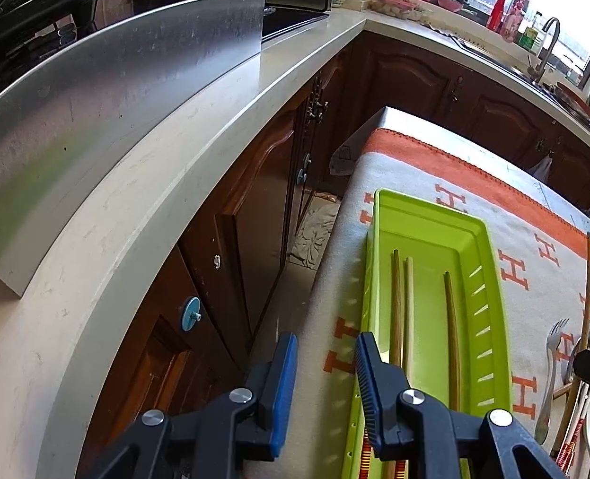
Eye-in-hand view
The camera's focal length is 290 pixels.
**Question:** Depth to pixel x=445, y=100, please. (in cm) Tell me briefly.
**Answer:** From the viewpoint of this photo, pixel x=445, y=100 is 74.2 cm away.

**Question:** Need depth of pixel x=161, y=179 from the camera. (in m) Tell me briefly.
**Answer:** The distance from the camera to pixel x=161, y=179 is 0.155 m.

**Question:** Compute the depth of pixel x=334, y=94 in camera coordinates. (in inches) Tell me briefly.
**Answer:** Pixel x=334, y=94 is at a depth of 27.8 in.

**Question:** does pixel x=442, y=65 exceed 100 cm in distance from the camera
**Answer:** No.

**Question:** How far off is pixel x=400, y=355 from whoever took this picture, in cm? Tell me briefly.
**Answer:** Seen from the camera, pixel x=400, y=355 lies at a depth of 19.5 cm.

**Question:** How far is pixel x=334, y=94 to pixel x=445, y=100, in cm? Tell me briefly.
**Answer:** The direct distance between pixel x=334, y=94 and pixel x=445, y=100 works out to 36.1 cm.

